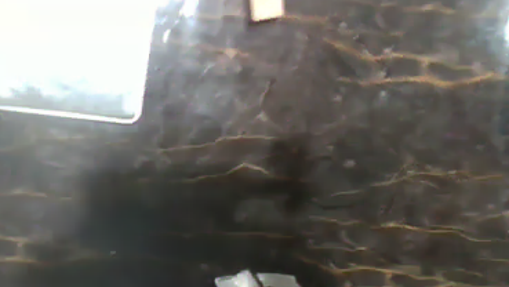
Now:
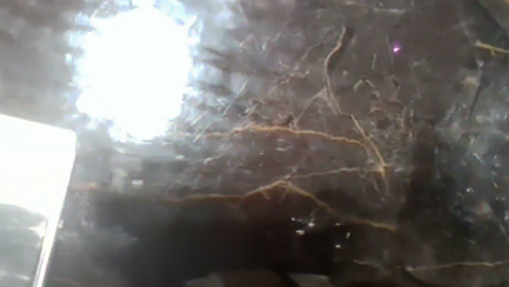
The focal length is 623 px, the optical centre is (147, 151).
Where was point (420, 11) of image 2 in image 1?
out of view
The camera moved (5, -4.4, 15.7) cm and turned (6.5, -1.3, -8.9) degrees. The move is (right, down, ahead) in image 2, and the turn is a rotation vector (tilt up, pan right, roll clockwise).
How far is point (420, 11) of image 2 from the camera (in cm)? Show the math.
In image 1: out of view, so can't triangulate
Depth by eye ≈ 22.0 cm
